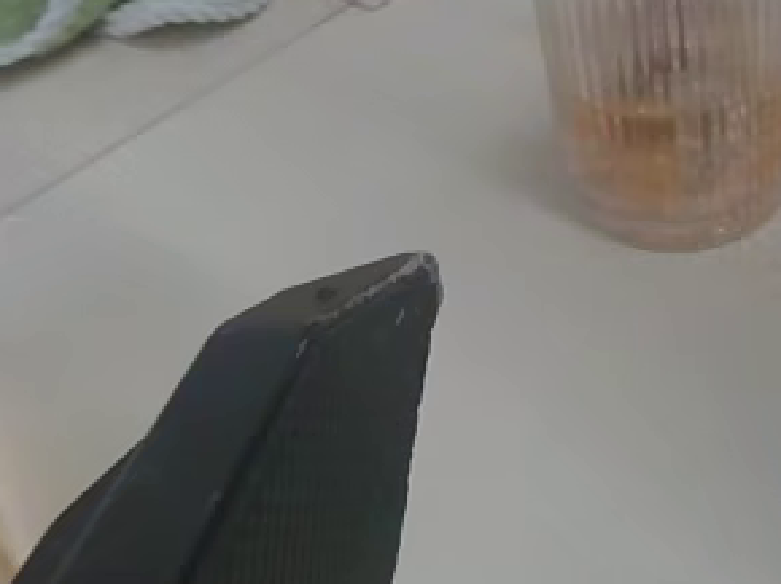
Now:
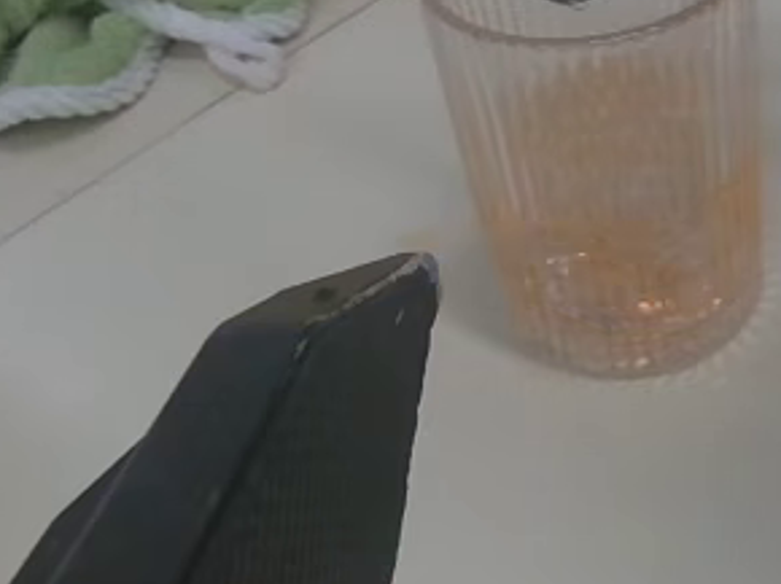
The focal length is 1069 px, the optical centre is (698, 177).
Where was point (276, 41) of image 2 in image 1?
out of view
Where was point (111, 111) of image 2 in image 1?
[240, 19]
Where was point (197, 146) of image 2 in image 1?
[316, 54]
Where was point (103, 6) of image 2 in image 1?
out of view
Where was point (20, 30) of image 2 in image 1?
out of view
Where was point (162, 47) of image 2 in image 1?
out of view
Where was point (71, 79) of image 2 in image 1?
out of view
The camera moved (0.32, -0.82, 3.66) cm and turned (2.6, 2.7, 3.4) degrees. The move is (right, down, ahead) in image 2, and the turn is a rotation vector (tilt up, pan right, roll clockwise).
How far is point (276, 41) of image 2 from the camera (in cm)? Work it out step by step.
Match in image 1: out of view, so can't triangulate
Depth by eye ≈ 36.8 cm
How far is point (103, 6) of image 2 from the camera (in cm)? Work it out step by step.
Match in image 1: out of view, so can't triangulate
Depth by eye ≈ 35.8 cm
